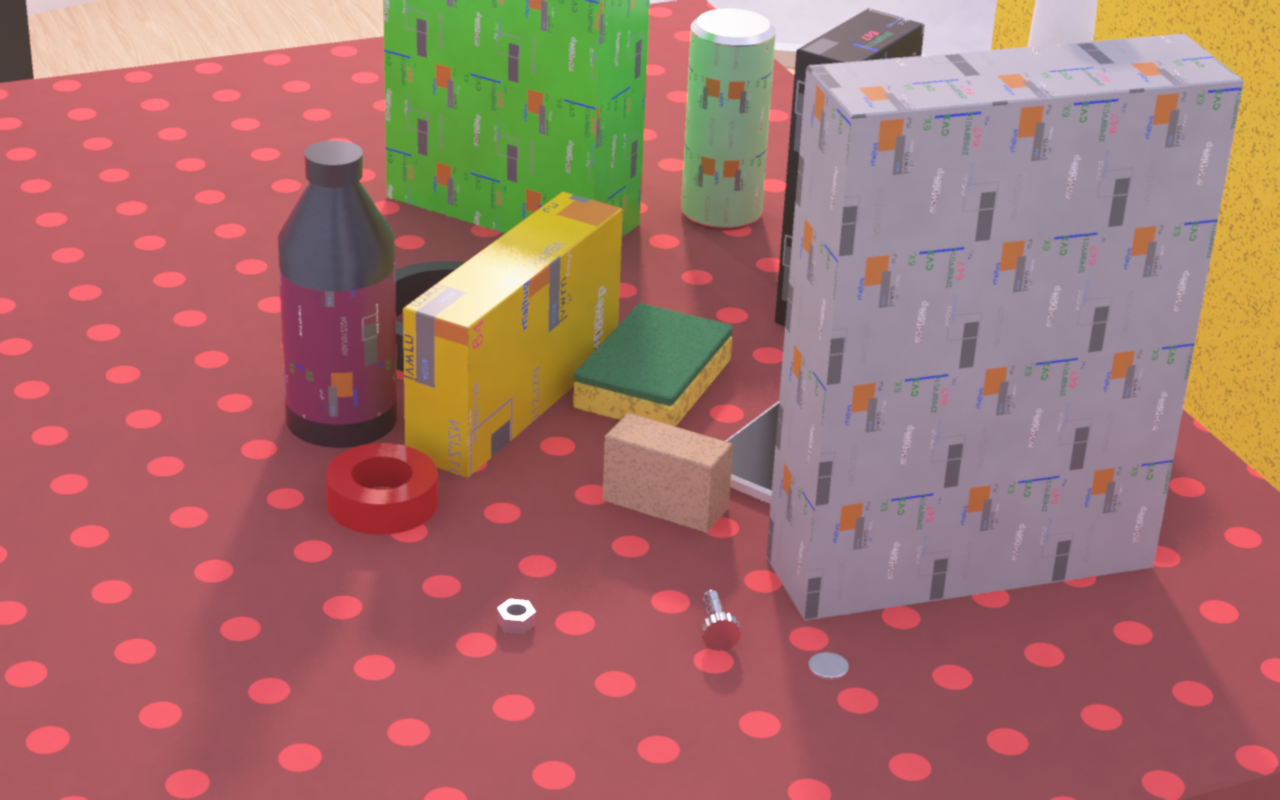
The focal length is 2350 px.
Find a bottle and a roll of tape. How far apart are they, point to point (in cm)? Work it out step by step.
Bottle: at (338, 305), depth ≈ 123.2 cm
Roll of tape: at (382, 505), depth ≈ 119.9 cm
Offset across the image ≈ 10.7 cm
Depth offset = 123.2 − 119.9 = 3.3 cm
Distance = √(offset across the image² + depth offset²) = √(10.7² + 3.3²) = 11.2 cm
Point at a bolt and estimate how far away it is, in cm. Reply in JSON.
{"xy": [719, 625], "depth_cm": 112.7}
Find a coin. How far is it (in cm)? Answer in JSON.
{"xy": [828, 666], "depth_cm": 112.5}
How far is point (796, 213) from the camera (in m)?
1.100
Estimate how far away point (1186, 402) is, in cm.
184.0
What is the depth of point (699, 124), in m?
1.483
